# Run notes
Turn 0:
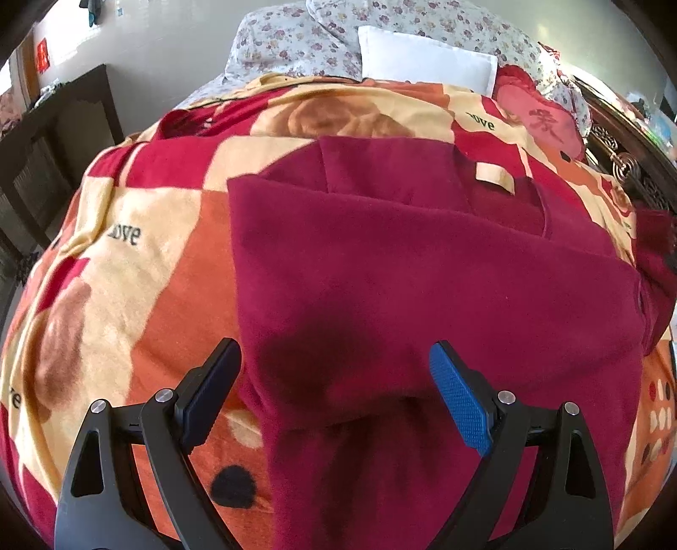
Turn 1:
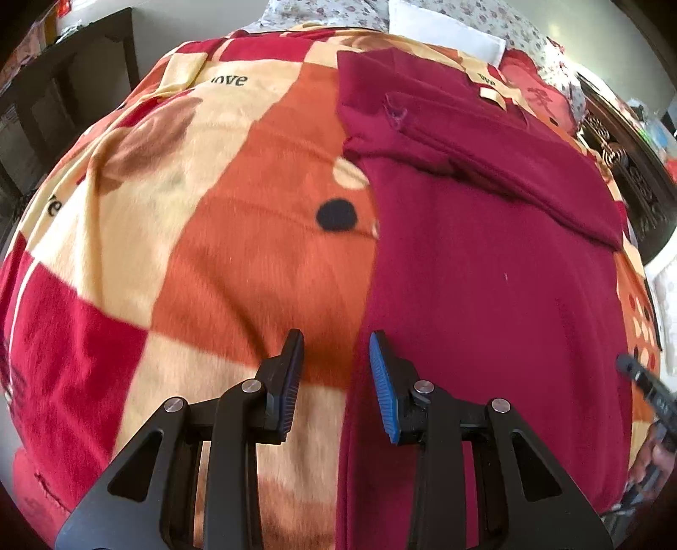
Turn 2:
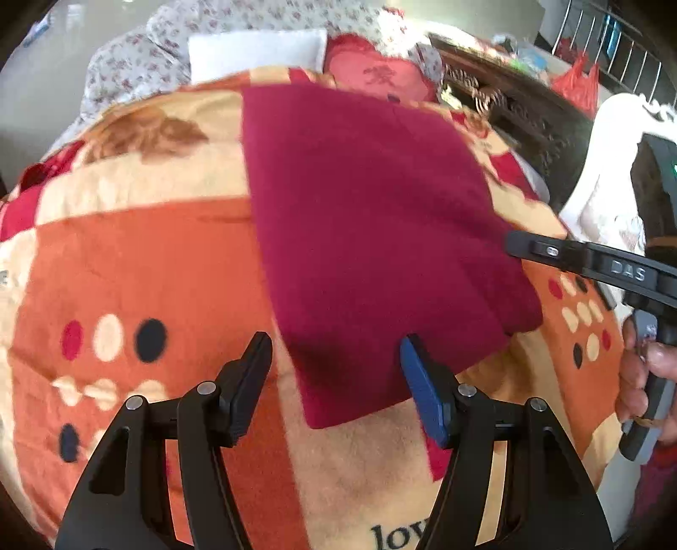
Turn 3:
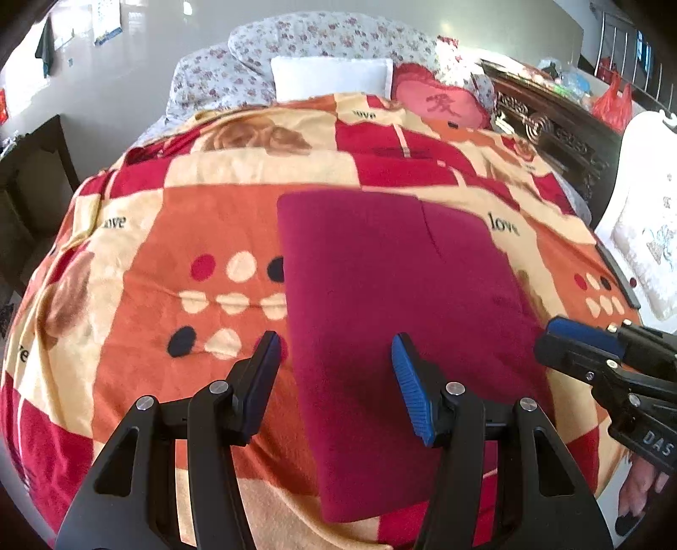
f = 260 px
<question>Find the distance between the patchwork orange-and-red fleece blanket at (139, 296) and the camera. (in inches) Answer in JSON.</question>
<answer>{"estimate_in": 8.2}</answer>
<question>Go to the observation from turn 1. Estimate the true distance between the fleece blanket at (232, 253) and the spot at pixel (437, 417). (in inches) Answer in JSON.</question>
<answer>{"estimate_in": 5.2}</answer>
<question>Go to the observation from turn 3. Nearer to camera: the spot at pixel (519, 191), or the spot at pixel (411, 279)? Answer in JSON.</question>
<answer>{"estimate": "spot at pixel (411, 279)"}</answer>
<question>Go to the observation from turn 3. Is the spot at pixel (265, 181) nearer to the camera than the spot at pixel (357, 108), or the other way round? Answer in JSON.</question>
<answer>{"estimate": "spot at pixel (265, 181)"}</answer>
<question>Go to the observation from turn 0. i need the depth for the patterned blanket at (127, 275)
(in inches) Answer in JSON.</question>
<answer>{"estimate_in": 6.2}</answer>
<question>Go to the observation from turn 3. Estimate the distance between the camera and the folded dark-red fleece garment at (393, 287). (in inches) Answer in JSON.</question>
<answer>{"estimate_in": 6.6}</answer>
